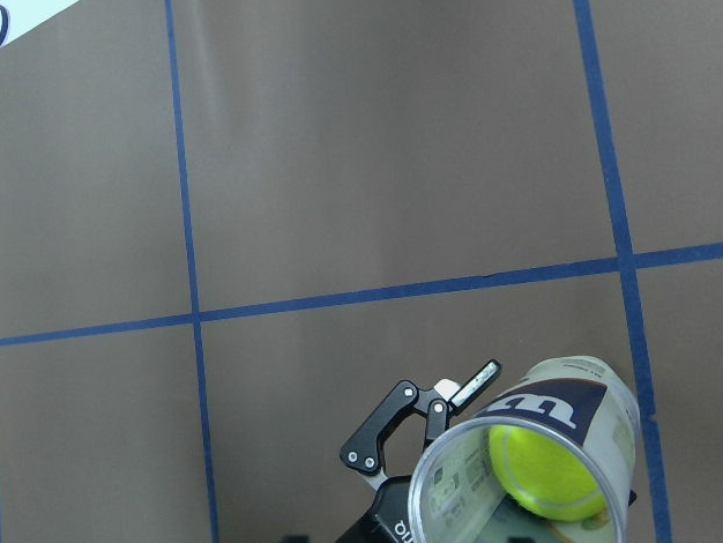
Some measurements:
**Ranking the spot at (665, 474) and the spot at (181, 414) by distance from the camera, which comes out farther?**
spot at (181, 414)

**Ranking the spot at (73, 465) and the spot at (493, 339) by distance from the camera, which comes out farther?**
spot at (73, 465)

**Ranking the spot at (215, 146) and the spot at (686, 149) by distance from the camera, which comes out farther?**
spot at (215, 146)

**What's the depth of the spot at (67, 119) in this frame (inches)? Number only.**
25.8

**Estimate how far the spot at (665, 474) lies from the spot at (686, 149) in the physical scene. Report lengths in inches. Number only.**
8.3

